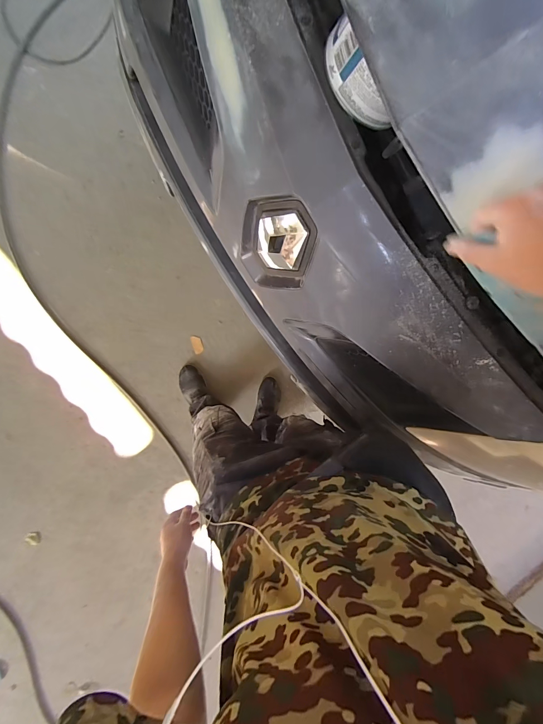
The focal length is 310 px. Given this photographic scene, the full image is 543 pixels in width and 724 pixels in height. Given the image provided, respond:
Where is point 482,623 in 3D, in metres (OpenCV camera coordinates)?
(0.141, 0.174, 0.209)

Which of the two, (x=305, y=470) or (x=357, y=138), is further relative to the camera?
(x=305, y=470)

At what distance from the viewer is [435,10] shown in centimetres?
28.2

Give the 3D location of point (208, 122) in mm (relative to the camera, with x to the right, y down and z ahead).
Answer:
(-108, -412, 538)

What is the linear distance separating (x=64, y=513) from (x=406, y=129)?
1562 mm

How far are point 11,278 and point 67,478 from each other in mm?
811

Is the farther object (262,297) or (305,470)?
(262,297)

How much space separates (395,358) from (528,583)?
5.744ft

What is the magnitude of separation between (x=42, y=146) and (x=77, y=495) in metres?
1.314

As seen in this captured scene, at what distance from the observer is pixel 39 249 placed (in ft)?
3.741

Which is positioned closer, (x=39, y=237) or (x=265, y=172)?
(x=265, y=172)

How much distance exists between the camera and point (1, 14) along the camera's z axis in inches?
43.47

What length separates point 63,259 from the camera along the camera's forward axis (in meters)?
1.163

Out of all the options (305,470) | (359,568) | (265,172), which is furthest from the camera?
(305,470)

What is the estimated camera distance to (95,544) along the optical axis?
1270 mm

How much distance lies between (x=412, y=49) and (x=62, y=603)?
185.4cm

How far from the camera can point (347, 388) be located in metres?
0.653

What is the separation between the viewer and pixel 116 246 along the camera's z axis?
3.950 ft

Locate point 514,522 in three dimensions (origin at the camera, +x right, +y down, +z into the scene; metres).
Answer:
(1.195, 0.787, 1.538)

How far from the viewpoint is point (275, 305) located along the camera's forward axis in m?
0.613

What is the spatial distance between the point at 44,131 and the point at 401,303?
4.699 feet

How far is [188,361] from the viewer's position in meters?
1.245

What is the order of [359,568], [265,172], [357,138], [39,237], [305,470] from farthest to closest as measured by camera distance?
[39,237], [305,470], [265,172], [357,138], [359,568]
